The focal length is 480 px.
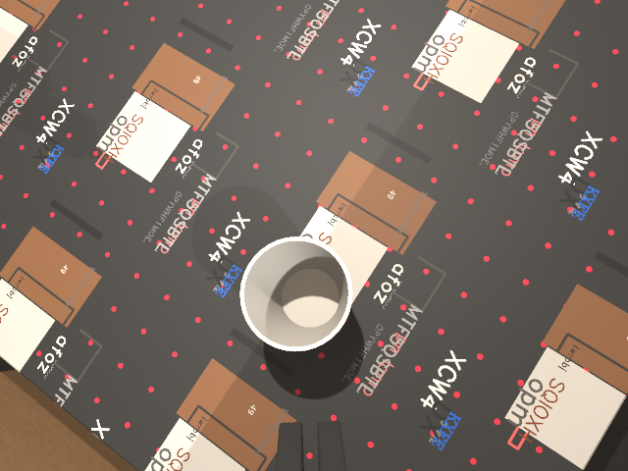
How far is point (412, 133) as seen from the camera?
1.405ft

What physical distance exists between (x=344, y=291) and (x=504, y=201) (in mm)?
165

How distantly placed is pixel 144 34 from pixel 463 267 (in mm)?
383

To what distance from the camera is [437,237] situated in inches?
16.12

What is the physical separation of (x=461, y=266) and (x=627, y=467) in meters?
0.62

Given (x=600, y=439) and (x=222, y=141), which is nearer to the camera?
(x=600, y=439)

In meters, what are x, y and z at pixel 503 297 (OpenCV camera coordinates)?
(0.157, 0.051, 0.394)

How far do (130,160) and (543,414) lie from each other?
1.391ft

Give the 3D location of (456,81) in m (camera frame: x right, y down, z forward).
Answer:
(0.129, -0.139, 0.431)

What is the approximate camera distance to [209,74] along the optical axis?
1.524ft

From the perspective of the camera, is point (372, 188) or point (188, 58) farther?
point (188, 58)

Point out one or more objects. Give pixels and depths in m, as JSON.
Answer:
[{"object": "cup", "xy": [295, 293], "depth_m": 0.413}]

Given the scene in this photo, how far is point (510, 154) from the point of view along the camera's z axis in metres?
0.41

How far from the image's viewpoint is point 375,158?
0.43 meters

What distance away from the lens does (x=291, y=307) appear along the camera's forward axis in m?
0.41

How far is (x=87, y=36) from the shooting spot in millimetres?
490

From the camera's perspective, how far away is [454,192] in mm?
414

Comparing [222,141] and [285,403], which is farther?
[222,141]
